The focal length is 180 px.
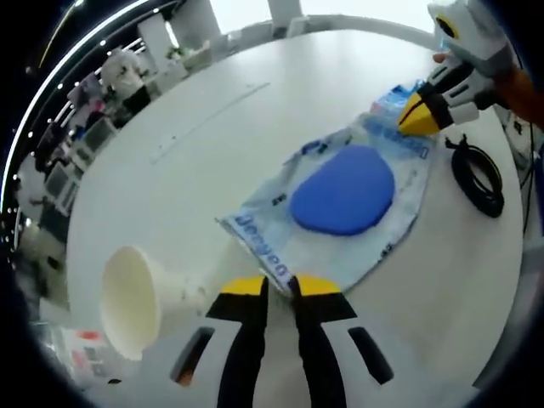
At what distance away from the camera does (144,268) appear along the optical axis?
7.2cm

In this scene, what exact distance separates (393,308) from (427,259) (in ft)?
0.171

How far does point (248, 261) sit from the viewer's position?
144 mm

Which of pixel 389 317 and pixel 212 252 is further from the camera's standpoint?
pixel 212 252

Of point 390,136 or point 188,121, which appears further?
point 188,121

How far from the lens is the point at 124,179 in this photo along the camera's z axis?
0.273 m

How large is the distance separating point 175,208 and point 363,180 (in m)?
0.208

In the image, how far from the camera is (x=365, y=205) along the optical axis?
0.137 metres

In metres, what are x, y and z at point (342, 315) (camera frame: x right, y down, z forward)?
(0.028, 0.051, 0.064)

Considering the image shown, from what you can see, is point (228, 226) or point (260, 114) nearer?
point (228, 226)

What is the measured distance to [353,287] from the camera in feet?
0.381

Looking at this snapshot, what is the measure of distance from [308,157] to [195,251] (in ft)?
0.491

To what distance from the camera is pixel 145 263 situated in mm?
72

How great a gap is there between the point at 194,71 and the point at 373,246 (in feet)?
10.886

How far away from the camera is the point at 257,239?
0.135 meters

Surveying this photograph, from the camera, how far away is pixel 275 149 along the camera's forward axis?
0.210 meters

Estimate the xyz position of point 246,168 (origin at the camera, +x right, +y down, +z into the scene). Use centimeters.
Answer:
(-3.7, -3.5, 20.2)
